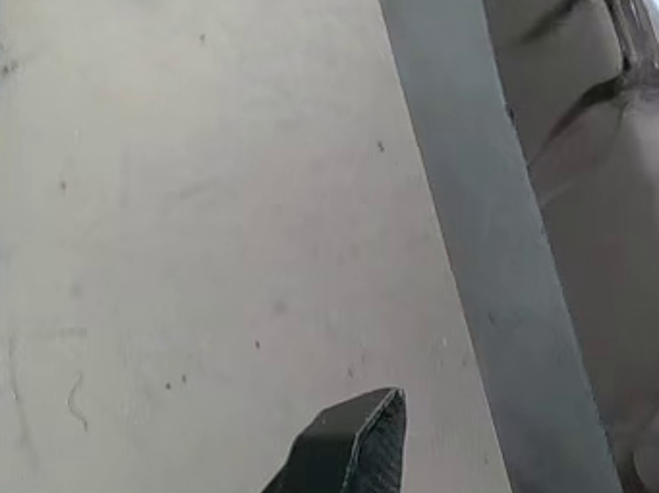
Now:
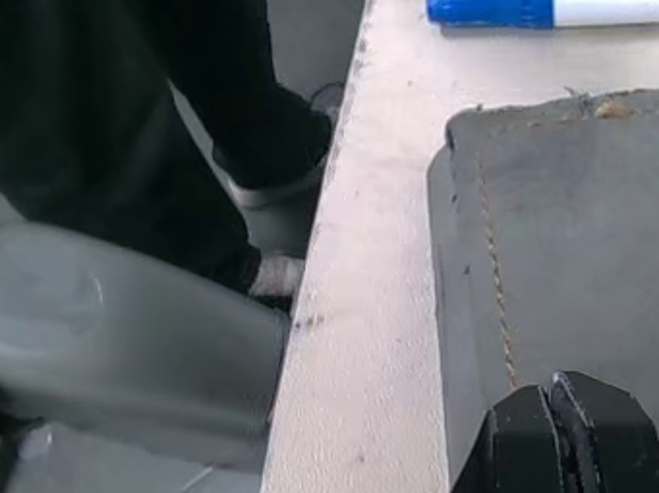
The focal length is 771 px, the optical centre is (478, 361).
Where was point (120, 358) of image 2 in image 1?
hidden
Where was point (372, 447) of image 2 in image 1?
[70, 172]
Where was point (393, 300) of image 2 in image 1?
[72, 32]
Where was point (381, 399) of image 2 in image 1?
[73, 127]
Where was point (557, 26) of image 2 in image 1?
out of view
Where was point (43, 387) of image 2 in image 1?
out of view
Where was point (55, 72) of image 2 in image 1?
out of view
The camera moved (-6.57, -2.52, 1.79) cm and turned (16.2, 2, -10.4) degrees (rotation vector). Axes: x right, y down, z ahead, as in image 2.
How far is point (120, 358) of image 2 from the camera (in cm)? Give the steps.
Same point in image 1: hidden, so can't triangulate
Estimated depth ≈ 36.2 cm
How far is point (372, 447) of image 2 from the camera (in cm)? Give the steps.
Same point in image 1: (70, 172)
Lens distortion: small
Without the rotation = (70, 172) rotated by (-16.2, -2, 10.4) degrees = (73, 320)
Disparity in x = 73 - 372 = -299 px
Pixels from centre = 73 - 478 = -405 px
Depth = (focal length × move right - pixels from centre × move ahead) / disparity = (771 × (-6.57) - (-405) × 1.79) / (-299) = (-5065.47 - (-724.95)) / (-299) = -4340.52 / (-299) = 14.5 cm
